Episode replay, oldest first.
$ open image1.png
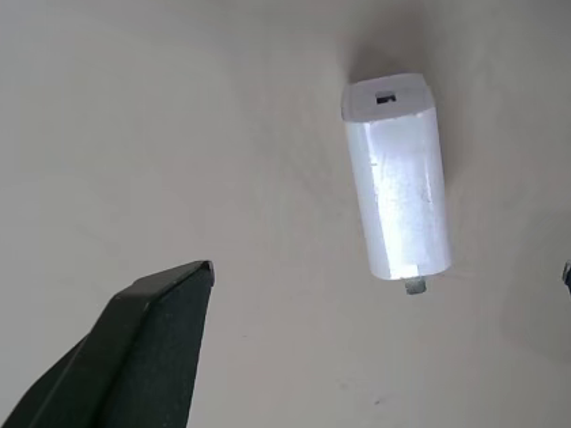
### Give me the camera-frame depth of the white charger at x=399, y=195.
About 133 mm from the camera.

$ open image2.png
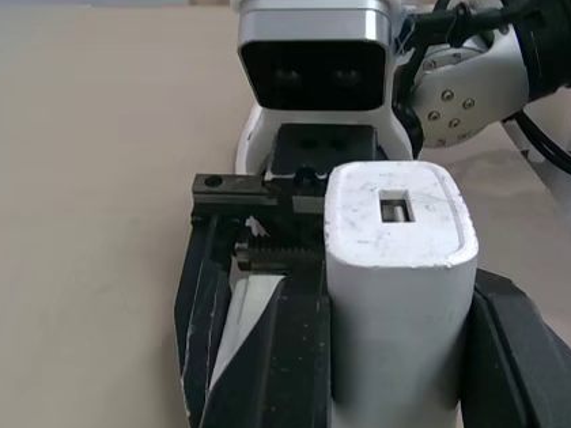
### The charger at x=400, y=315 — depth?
76 mm from the camera.

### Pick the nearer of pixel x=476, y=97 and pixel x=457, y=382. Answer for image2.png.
Pixel x=457, y=382 is the nearer one.

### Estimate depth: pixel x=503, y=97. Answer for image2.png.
Looks like 254 mm.

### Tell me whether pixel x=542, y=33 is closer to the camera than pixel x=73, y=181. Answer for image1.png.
yes

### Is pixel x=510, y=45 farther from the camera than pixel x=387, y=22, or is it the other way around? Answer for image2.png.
Pixel x=510, y=45 is farther.

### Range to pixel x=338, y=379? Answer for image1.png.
It's 212 mm away.

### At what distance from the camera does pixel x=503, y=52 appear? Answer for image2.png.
I'd estimate 238 mm.

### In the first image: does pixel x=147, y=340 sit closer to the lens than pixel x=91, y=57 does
yes

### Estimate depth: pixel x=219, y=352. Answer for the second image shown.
Its depth is about 163 mm.

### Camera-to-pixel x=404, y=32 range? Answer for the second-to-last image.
It's 142 mm away.

